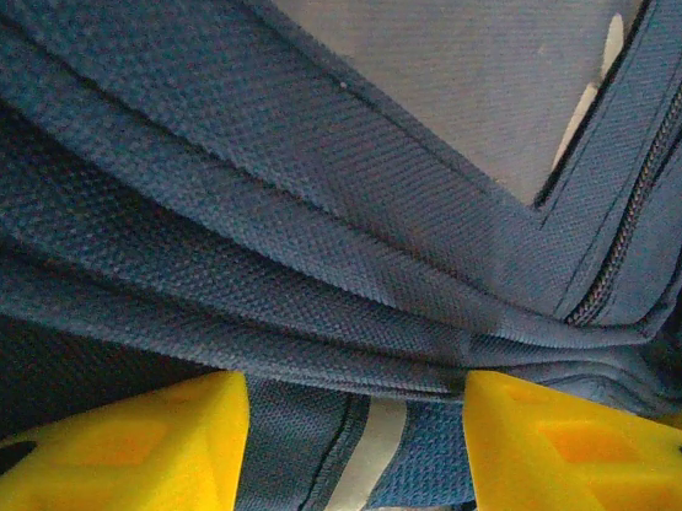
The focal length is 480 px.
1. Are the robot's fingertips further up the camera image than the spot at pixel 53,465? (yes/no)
Yes.
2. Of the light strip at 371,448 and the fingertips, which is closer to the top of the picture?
The fingertips.
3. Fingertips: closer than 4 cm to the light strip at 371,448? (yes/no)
Yes.
